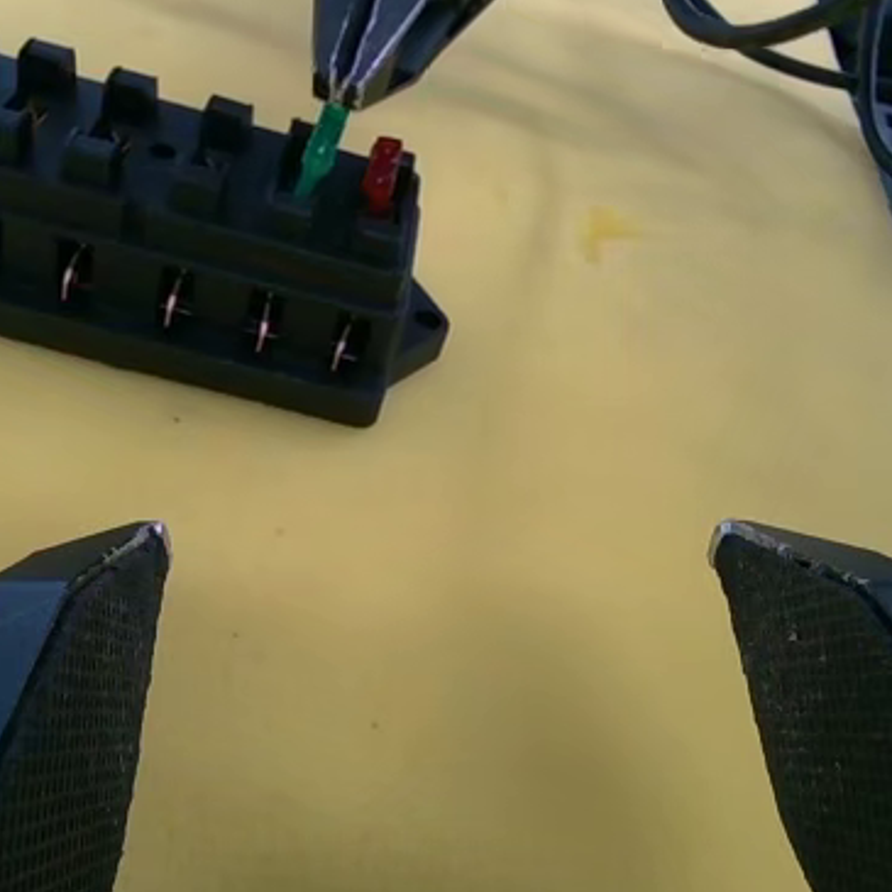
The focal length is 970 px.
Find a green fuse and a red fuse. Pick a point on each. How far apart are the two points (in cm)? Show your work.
Green fuse: at (318, 155), depth ≈ 16.7 cm
Red fuse: at (380, 184), depth ≈ 16.4 cm
Offset across the image ≈ 1.2 cm
Depth offset = 16.7 - 16.4 = 0.3 cm
Distance = √(offset across the image² + depth offset²) = √(1.2² + 0.3²) = 1.2 cm
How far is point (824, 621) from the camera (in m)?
0.081
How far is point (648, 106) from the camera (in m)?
0.300
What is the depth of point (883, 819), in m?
0.072
